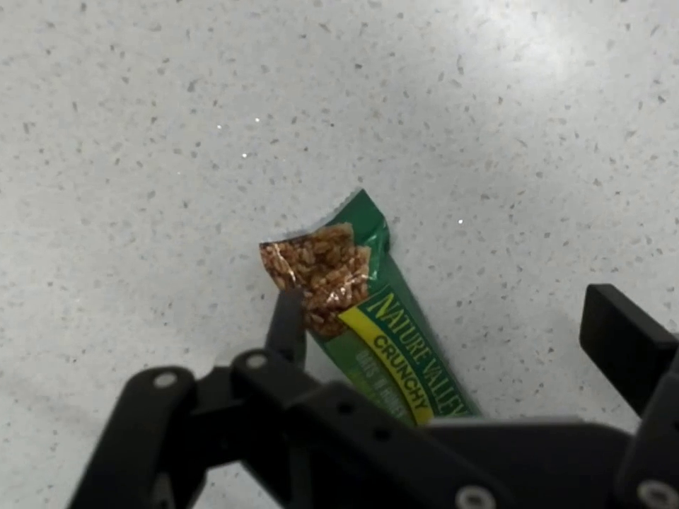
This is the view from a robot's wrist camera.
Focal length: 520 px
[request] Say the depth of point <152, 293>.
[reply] I'd estimate 222 mm.
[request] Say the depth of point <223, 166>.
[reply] I'd estimate 207 mm.
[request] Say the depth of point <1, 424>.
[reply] I'd estimate 240 mm.
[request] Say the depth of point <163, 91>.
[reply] I'd estimate 200 mm.
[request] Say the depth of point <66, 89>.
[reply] I'd estimate 201 mm.
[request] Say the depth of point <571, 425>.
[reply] I'd estimate 93 mm.
